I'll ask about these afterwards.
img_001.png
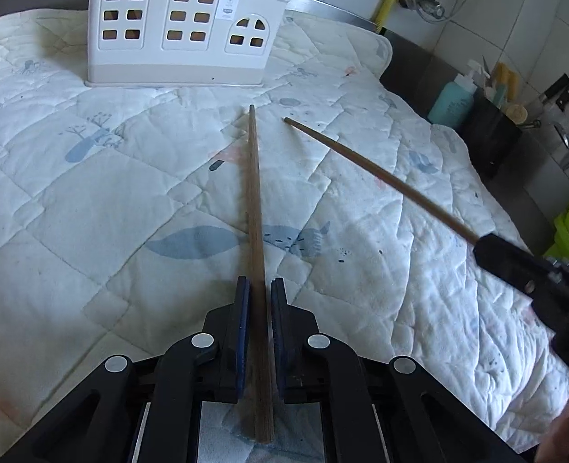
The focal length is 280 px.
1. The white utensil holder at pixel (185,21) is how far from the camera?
About 18.4 centimetres.
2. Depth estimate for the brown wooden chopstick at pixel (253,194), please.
About 16.2 centimetres.
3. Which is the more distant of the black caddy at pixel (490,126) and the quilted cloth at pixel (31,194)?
The black caddy.
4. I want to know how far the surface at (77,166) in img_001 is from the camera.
About 13.3 centimetres.
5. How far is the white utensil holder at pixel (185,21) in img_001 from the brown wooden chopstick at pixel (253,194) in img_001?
About 17.6 centimetres.
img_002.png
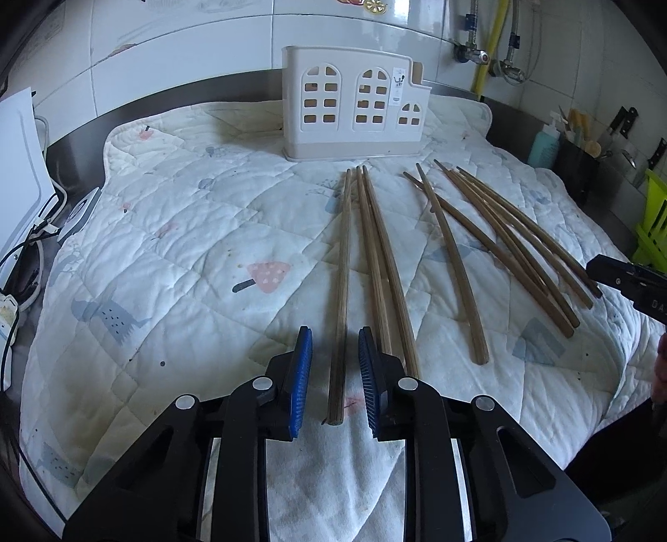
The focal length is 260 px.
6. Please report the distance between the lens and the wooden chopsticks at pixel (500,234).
About 20.3 centimetres.
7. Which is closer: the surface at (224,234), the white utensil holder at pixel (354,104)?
The surface at (224,234).
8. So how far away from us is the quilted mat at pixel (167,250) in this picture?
About 16.7 centimetres.
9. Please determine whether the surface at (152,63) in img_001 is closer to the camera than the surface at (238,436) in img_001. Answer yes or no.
No.
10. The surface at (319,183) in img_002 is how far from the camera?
About 24.4 centimetres.
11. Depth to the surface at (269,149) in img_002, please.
About 31.2 centimetres.
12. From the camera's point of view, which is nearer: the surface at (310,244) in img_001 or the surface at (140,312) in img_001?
The surface at (140,312) in img_001.
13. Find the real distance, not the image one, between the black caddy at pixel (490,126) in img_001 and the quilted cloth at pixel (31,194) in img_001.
About 59.8 centimetres.
